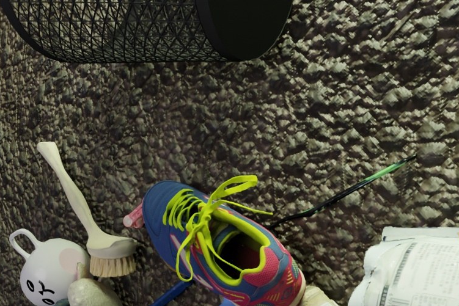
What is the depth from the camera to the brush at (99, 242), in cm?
74.7
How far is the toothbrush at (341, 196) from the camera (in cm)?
53.7
